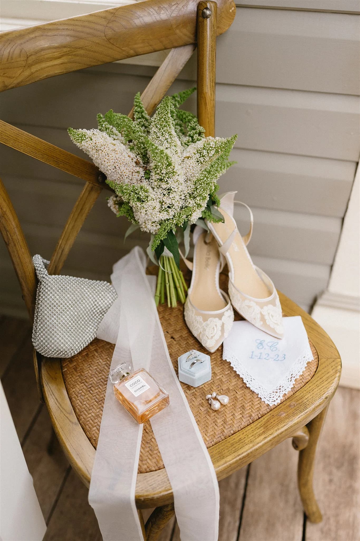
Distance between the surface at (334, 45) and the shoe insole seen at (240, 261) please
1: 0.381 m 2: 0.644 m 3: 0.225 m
1
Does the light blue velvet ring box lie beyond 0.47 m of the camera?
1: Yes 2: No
1
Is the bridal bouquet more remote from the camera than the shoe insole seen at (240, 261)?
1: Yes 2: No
2
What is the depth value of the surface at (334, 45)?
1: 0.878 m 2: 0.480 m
1
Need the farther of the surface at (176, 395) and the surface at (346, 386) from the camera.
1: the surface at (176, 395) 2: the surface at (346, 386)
2
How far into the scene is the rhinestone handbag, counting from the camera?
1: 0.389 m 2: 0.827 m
2
